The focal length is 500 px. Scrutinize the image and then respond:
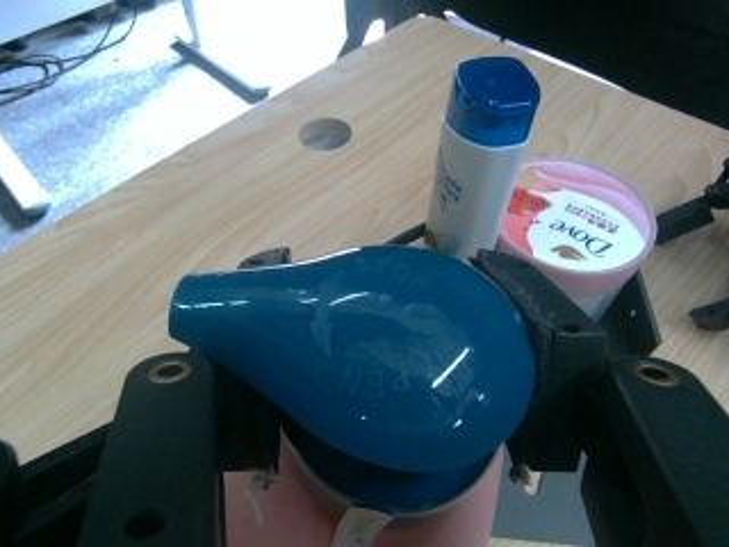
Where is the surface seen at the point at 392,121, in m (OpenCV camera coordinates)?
(0.027, -0.145, 0.476)

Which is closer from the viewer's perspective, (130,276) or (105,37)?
(130,276)

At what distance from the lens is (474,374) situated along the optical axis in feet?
0.239

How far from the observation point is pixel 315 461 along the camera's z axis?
0.083 meters

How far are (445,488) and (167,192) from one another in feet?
1.304

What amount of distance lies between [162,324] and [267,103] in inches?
10.44

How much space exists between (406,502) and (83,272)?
36.2 centimetres

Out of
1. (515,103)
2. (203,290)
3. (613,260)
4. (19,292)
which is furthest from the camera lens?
(19,292)

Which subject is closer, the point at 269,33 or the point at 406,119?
the point at 406,119

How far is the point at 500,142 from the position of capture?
0.718 ft

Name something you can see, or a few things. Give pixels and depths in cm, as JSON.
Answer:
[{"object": "blue cap", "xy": [356, 377], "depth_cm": 7.1}]

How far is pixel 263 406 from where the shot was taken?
81mm

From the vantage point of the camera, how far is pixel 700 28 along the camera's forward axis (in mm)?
1087

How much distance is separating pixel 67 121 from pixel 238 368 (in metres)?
1.745

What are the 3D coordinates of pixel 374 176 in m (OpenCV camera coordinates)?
(0.008, -0.084, 0.430)

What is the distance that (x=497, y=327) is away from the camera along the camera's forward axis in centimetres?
7.7

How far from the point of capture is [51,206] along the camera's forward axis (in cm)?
125.9

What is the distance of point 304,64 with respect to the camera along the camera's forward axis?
5.468 ft
